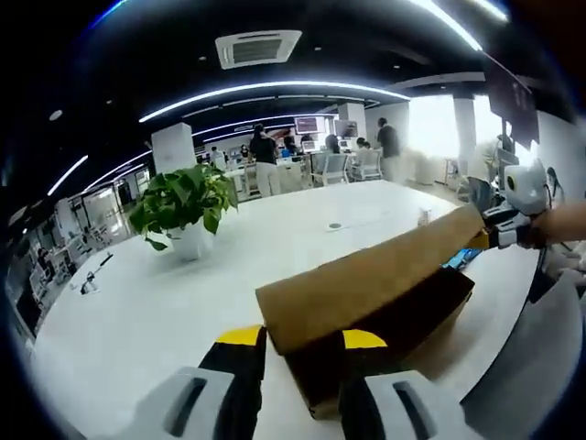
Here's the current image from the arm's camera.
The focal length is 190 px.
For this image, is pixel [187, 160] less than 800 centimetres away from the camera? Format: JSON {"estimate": true}
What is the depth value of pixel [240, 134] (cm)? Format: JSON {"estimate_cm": 545.3}
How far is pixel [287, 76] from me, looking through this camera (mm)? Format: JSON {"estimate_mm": 2841}
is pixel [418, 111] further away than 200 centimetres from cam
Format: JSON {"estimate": true}
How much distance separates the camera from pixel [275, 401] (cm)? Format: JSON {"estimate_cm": 18.8}
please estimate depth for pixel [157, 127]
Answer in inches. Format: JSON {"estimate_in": 137.8}
